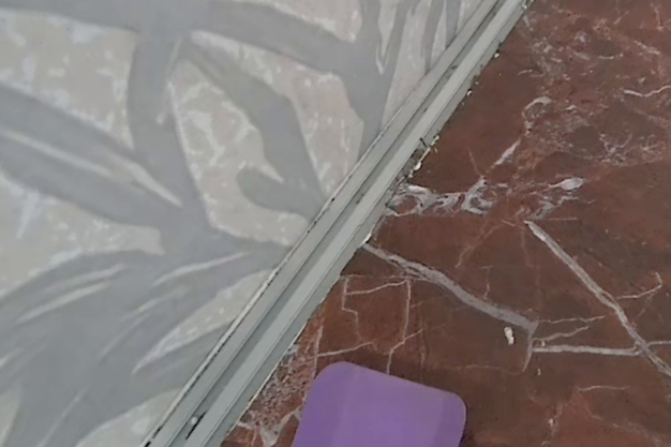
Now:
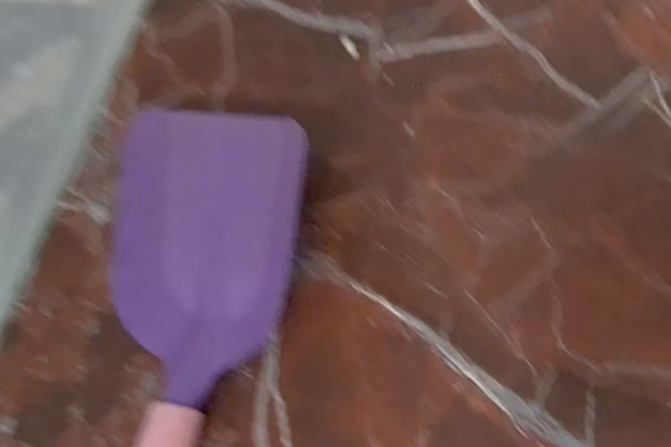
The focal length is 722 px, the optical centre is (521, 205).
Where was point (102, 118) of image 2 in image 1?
[290, 353]
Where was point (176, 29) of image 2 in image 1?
[366, 289]
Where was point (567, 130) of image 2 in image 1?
out of view
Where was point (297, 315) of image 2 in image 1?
out of view
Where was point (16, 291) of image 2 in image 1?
out of view
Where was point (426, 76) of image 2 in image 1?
[572, 376]
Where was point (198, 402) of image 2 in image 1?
out of view
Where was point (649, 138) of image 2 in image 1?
out of view
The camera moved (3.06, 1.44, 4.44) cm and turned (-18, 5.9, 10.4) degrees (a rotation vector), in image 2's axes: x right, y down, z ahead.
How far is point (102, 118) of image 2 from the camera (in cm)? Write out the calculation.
In image 1: (290, 353)
Lens distortion: small, but non-square pixels can throw off triangulation
Depth ≈ 30.5 cm
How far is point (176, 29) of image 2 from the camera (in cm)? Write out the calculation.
In image 1: (366, 289)
Lens distortion: small, but non-square pixels can throw off triangulation
Depth ≈ 31.4 cm
